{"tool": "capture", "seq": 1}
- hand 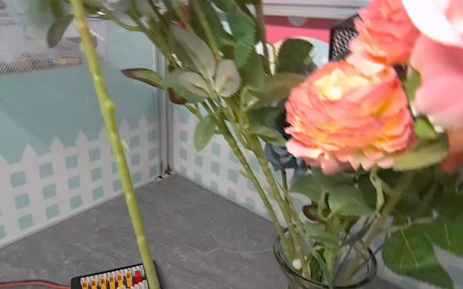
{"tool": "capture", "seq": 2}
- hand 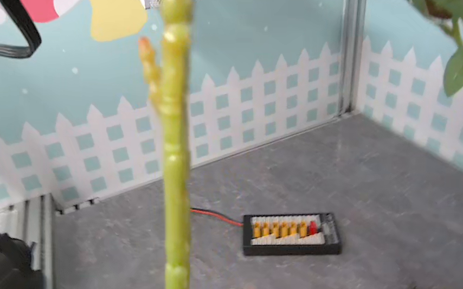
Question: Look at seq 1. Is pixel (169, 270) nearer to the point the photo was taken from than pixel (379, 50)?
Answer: Nope.

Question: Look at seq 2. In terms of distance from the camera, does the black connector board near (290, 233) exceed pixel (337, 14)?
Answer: Nope.

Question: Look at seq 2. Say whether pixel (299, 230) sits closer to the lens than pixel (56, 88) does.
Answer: Yep.

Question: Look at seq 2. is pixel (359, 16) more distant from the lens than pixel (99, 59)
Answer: Yep.

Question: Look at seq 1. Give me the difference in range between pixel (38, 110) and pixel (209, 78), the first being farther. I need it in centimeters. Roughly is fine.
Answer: 49 centimetres.

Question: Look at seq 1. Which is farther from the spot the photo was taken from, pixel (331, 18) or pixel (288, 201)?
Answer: Pixel (331, 18).

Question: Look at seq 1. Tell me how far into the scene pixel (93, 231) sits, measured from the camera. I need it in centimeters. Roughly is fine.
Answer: 74 centimetres.

